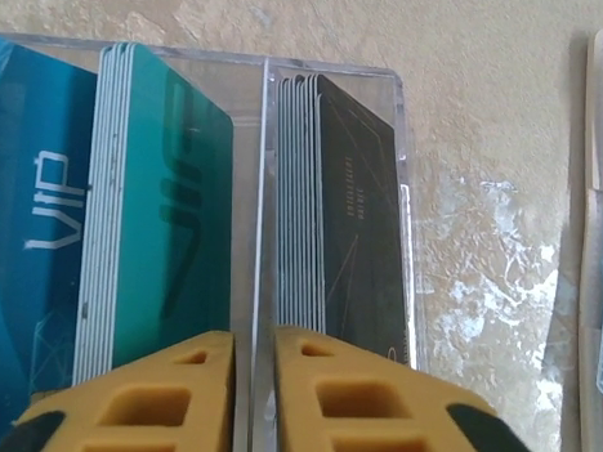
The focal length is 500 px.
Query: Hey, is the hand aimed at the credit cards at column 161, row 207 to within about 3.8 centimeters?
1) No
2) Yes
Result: 2
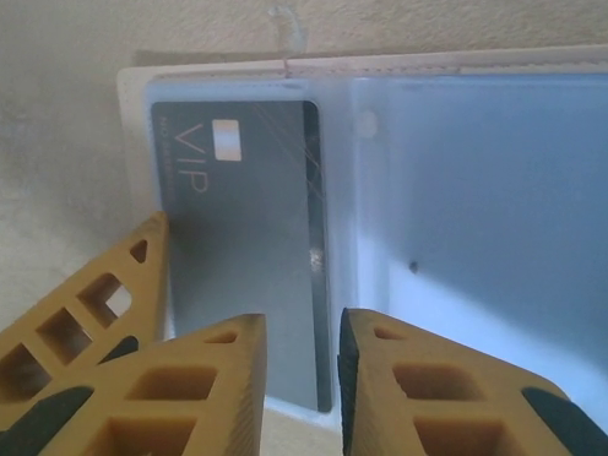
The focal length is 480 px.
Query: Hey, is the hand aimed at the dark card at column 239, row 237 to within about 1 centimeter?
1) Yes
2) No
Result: 2
